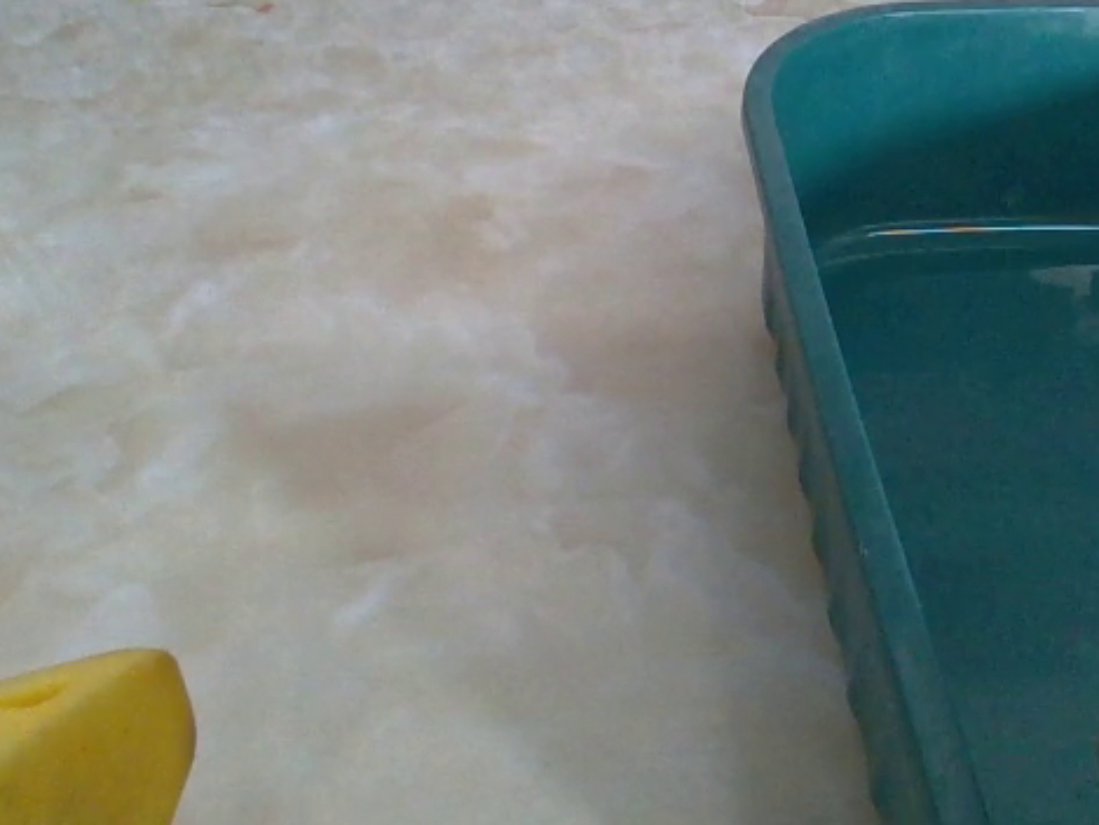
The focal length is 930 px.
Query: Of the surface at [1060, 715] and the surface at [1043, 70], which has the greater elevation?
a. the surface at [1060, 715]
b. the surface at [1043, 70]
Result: b
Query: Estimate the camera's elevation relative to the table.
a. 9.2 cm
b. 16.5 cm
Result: b
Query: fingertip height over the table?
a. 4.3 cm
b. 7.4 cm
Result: b
